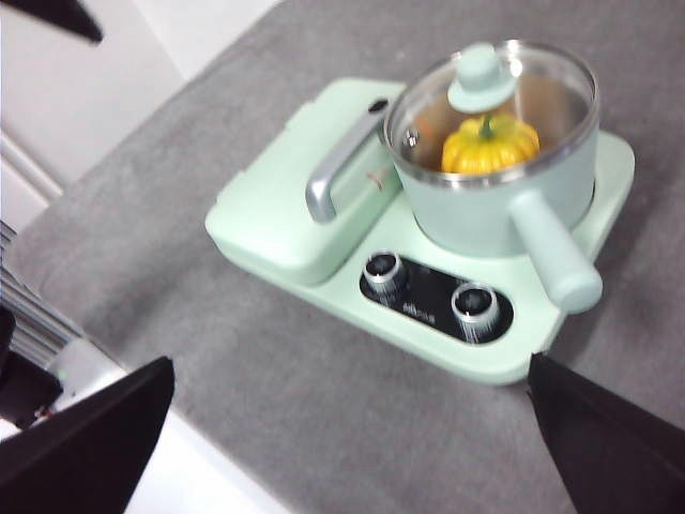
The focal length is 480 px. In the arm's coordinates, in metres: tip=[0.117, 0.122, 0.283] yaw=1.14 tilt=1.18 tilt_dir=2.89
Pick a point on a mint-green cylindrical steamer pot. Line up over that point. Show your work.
Mint-green cylindrical steamer pot: at (521, 208)
Where the gripper would land: below the image
Error right in the image ≈ 0.069 m
Error up in the image ≈ 0.199 m
Image right, in the arm's axes = (cos(yaw), sin(yaw)) = (cos(1.14), sin(1.14)) = (0.418, 0.909)
Image up, in the arm's axes = (-sin(yaw), cos(yaw)) = (-0.909, 0.418)
Move = error right × image right + error up × image up = 0.069 × (0.418, 0.909) + 0.199 × (-0.909, 0.418) = (-0.152, 0.146) m
Goal = tip + move = (0.117, 0.122) + (-0.152, 0.146) = (-0.035, 0.268) m
Distance to move = √((-0.152)² + 0.146²) = 0.211 m
Lined up to begin with (within 0.02 m)? 0.211 ≥ 0.02, so no
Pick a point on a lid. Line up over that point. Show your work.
Lid: at (460, 123)
Where the gripper would land: below the image
Error right in the image ≈ 0.045 m
Error up in the image ≈ 0.321 m
Image right, in the arm's axes = (cos(yaw), sin(yaw)) = (cos(1.14), sin(1.14)) = (0.418, 0.909)
Image up, in the arm's axes = (-sin(yaw), cos(yaw)) = (-0.909, 0.418)
Move = error right × image right + error up × image up = 0.045 × (0.418, 0.909) + 0.321 × (-0.909, 0.418) = (-0.273, 0.175) m
Goal = tip + move = (0.117, 0.122) + (-0.273, 0.175) = (-0.156, 0.297) m
Distance to move = √((-0.273)² + 0.175²) = 0.324 m
Lined up to begin with (within 0.02 m)? 0.324 ≥ 0.02, so no
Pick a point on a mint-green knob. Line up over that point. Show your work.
Mint-green knob: at (484, 82)
Where the gripper would land: below the image
Error right in the image ≈ 0.067 m
Error up in the image ≈ 0.268 m
Image right, in the arm's axes = (cos(yaw), sin(yaw)) = (cos(1.14), sin(1.14)) = (0.418, 0.909)
Image up, in the arm's axes = (-sin(yaw), cos(yaw)) = (-0.909, 0.418)
Move = error right × image right + error up × image up = 0.067 × (0.418, 0.909) + 0.268 × (-0.909, 0.418) = (-0.216, 0.173) m
Goal = tip + move = (0.117, 0.122) + (-0.216, 0.173) = (-0.099, 0.295) m
Distance to move = √((-0.216)² + 0.173²) = 0.277 m
Lined up to begin with (within 0.02 m)? 0.277 ≥ 0.02, so no
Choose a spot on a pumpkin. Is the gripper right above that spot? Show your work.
Pumpkin: at (488, 144)
Where the gripper would land: below the image
Error right in the image ≈ 0.062 m
Error up in the image ≈ 0.282 m
Image right, in the arm's axes = (cos(yaw), sin(yaw)) = (cos(1.14), sin(1.14)) = (0.418, 0.909)
Image up, in the arm's axes = (-sin(yaw), cos(yaw)) = (-0.909, 0.418)
Move = error right × image right + error up × image up = 0.062 × (0.418, 0.909) + 0.282 × (-0.909, 0.418) = (-0.230, 0.174) m
Goal = tip + move = (0.117, 0.122) + (-0.230, 0.174) = (-0.113, 0.296) m
Distance to move = √((-0.230)² + 0.174²) = 0.288 m
Lined up (within 0.02 m)? 0.288 ≥ 0.02, so no
